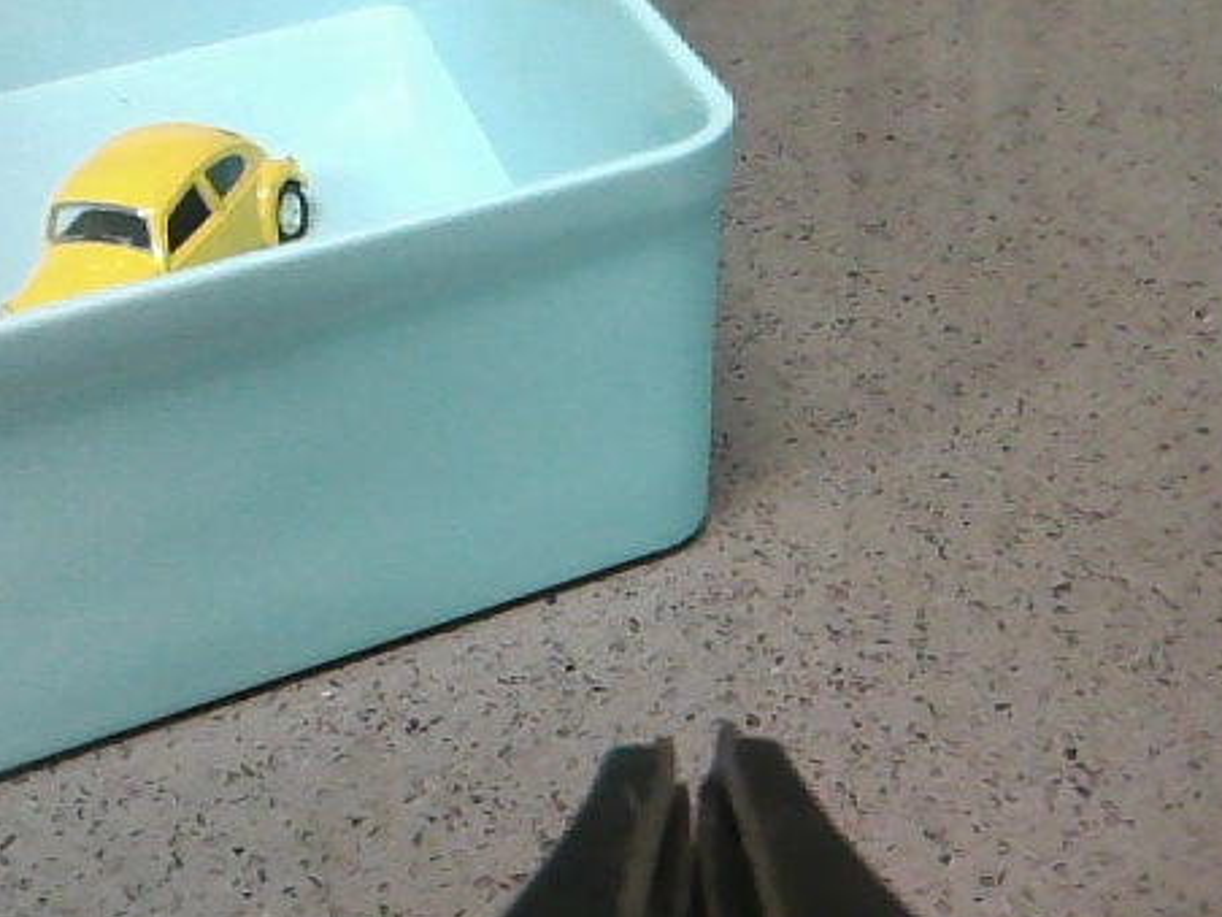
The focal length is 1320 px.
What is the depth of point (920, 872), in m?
0.239
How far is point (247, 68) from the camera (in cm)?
46.1
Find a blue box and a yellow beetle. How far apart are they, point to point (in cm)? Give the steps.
Blue box: at (366, 447), depth ≈ 23.8 cm
Yellow beetle: at (152, 206), depth ≈ 33.6 cm
Difference across the image ≈ 10.2 cm
Depth difference = 33.6 - 23.8 = 9.8 cm
Distance = √(difference across the image² + depth difference²) = √(10.2² + 9.8²) = 14.1 cm
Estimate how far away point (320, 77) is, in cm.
45.3
